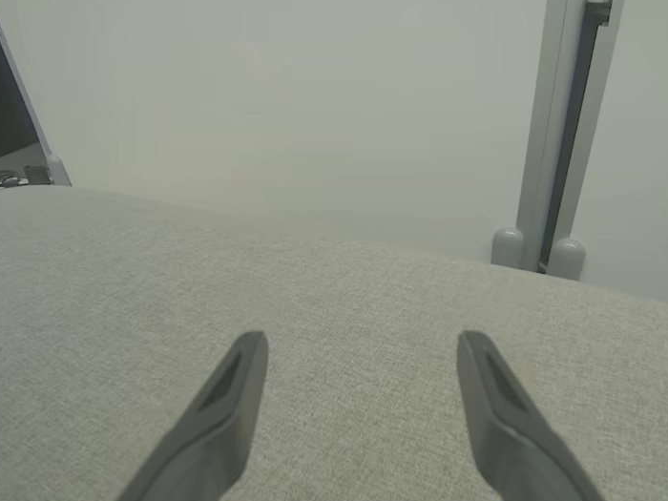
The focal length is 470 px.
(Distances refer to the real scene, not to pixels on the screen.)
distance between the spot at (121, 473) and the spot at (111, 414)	3.4 centimetres.
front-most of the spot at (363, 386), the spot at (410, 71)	The spot at (363, 386).
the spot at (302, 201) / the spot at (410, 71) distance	27.0 centimetres.
